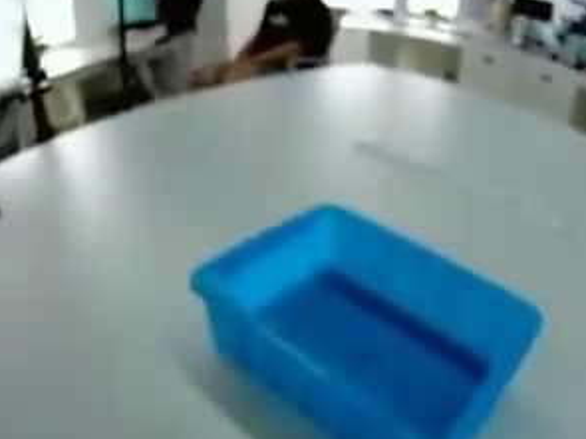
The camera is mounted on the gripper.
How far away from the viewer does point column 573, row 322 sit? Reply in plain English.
Point column 573, row 322 lies at roughly 27 centimetres from the camera.
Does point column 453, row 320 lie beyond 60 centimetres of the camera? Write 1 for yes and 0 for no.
0
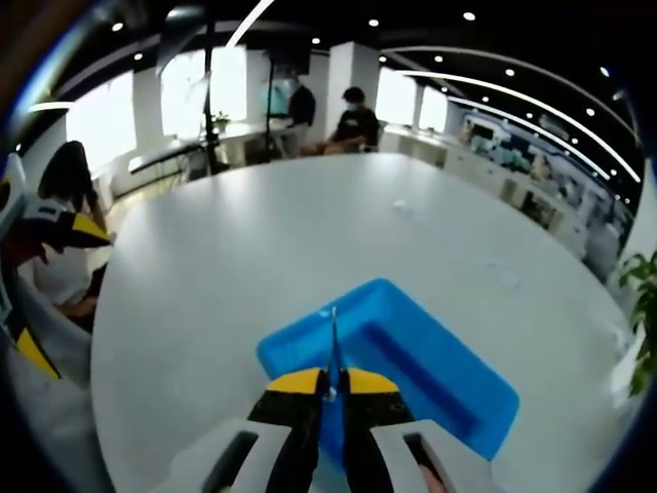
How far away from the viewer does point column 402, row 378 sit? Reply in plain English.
Point column 402, row 378 lies at roughly 16 centimetres from the camera.
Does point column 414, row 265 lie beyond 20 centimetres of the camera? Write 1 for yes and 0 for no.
1
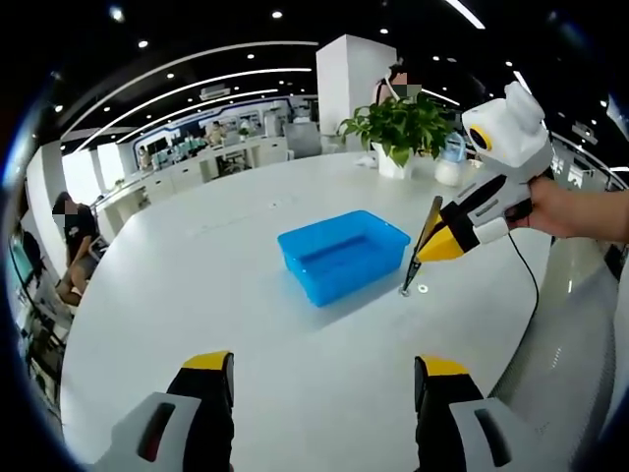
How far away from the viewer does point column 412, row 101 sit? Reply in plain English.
Point column 412, row 101 lies at roughly 51 centimetres from the camera.
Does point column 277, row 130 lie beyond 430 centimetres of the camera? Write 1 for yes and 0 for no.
0
